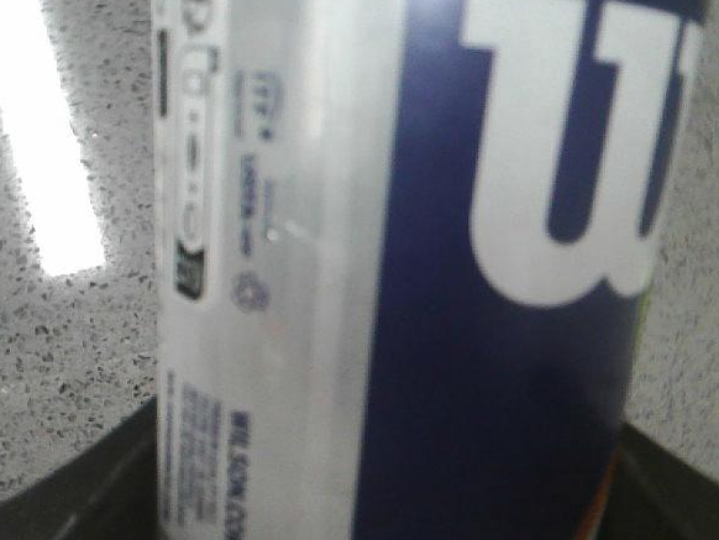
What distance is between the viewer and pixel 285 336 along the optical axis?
0.237 ft

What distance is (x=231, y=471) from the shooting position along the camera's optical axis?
81 mm

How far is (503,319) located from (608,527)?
26 millimetres

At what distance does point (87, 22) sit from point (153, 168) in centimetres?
5.2

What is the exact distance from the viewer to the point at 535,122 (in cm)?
6.4

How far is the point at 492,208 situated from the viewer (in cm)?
6.6

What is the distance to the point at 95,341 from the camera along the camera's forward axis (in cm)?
21.7

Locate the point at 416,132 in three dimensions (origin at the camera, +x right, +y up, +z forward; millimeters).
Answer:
(6, 14, 63)

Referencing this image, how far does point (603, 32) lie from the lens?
0.063 m

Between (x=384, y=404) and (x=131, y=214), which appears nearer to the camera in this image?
(x=384, y=404)

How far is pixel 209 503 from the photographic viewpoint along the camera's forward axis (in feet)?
0.233

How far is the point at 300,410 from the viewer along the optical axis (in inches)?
2.91

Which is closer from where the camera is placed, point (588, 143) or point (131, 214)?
point (588, 143)

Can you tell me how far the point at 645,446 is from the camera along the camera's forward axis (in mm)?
89

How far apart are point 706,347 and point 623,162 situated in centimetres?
25.2

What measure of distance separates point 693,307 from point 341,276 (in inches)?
10.17

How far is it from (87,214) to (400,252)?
17.6 centimetres

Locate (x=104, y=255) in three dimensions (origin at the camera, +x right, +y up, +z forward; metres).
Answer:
(-0.089, 0.005, 0.214)

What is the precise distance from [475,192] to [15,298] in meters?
0.194

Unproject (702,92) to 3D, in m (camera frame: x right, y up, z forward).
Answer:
(0.150, 0.078, 0.264)

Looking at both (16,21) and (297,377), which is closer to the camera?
(297,377)
